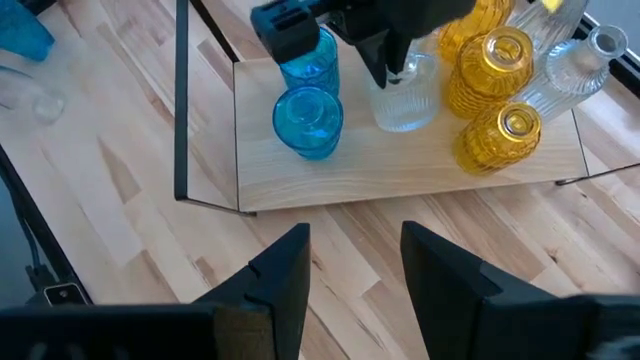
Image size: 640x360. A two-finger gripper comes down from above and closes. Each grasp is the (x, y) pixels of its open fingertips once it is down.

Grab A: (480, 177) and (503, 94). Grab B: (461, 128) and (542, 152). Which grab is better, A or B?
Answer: B

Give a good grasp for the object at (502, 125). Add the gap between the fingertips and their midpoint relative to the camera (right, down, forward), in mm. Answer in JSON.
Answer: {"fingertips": [[471, 105], [527, 170]], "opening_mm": 81, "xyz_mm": [167, -42, 315]}

